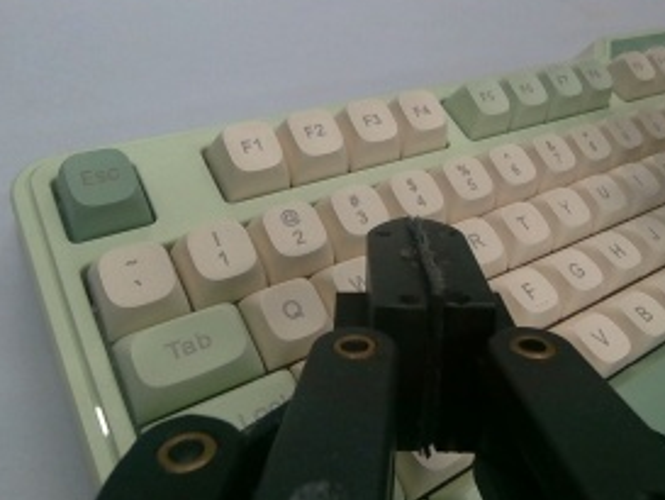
**Question:** i need the depth for pixel (454, 15)
**Answer:** 0.289m.

**Question:** Give me the direct distance from pixel (376, 164) to pixel (434, 435).
**Answer:** 0.097m.

**Question:** How far does the camera sit from pixel (434, 435)?
**Answer:** 0.078m.

**Question:** For my depth test, please say which of pixel (371, 45) and pixel (278, 454) is the farther object.
**Answer:** Pixel (371, 45).

**Question:** For this image, determine the depth of pixel (98, 437).
**Answer:** 0.103m.

**Question:** Camera distance of pixel (449, 484)?
**Answer:** 0.104m.

